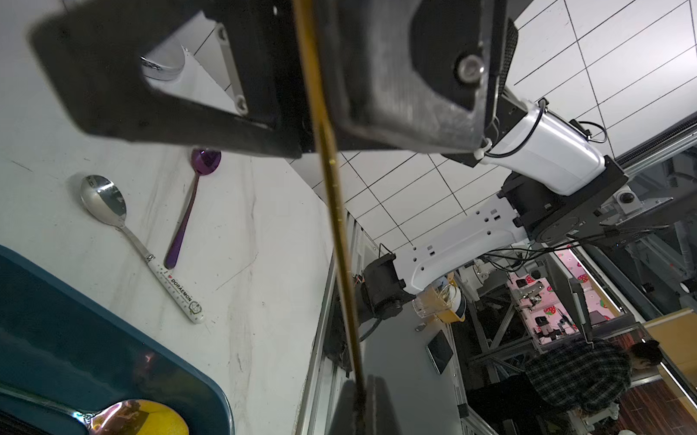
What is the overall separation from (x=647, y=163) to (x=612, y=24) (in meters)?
0.283

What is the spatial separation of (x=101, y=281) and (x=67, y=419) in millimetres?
105

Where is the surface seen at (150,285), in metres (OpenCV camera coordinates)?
(-0.204, 0.067, 0.307)

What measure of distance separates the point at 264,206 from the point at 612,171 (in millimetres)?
488

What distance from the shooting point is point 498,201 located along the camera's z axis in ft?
1.320

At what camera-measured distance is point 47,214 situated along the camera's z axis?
268 millimetres

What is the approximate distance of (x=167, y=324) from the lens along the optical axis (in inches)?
11.86

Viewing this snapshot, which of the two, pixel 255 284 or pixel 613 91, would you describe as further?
pixel 613 91

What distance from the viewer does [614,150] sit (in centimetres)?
62.4

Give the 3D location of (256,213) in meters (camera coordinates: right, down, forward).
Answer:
(-0.153, -0.005, 0.496)

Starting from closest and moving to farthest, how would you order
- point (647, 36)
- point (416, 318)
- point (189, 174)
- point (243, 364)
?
point (243, 364) → point (189, 174) → point (647, 36) → point (416, 318)

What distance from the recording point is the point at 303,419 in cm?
37.2

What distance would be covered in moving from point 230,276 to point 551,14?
2.218 ft

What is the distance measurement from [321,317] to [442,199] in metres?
0.418

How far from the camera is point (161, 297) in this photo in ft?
1.014

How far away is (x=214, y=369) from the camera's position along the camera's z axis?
315 mm

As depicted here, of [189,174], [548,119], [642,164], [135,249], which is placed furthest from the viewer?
[642,164]

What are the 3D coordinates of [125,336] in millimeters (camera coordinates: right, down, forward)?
(-160, 81, 213)

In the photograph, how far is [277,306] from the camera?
43.3 cm

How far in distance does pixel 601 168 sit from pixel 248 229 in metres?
0.463

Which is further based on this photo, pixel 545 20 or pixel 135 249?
pixel 545 20

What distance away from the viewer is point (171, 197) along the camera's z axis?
0.379 metres
